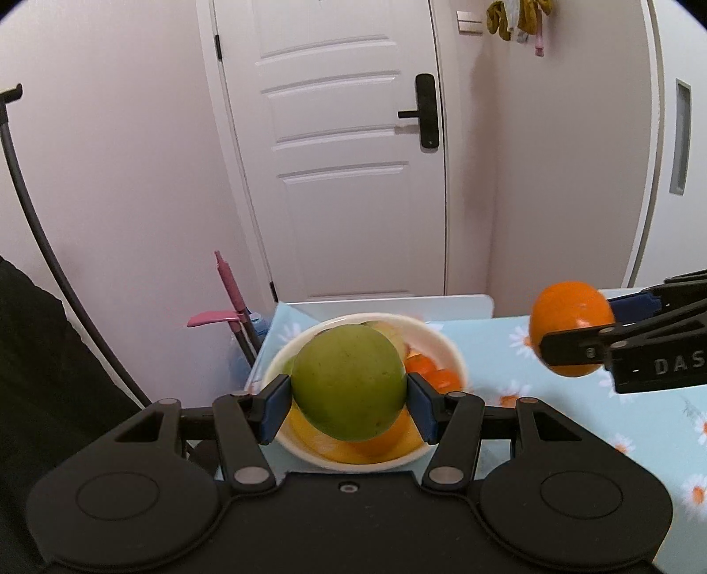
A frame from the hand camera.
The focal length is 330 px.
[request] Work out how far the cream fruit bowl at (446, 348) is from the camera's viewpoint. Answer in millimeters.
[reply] The range from the camera to the cream fruit bowl at (446, 348) is 332 mm.
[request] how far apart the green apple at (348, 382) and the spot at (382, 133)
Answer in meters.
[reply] distance from the green apple at (348, 382) to the spot at (382, 133) is roughly 1.128 m
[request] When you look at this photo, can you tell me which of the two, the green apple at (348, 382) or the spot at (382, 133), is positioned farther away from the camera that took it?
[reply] Of the green apple at (348, 382) and the spot at (382, 133), the one with the larger depth is the spot at (382, 133).
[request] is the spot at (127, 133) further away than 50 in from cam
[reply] Nope.
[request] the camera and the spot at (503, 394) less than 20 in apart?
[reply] Yep.
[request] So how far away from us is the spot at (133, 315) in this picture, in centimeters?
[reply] The spot at (133, 315) sits 67.9 cm from the camera.
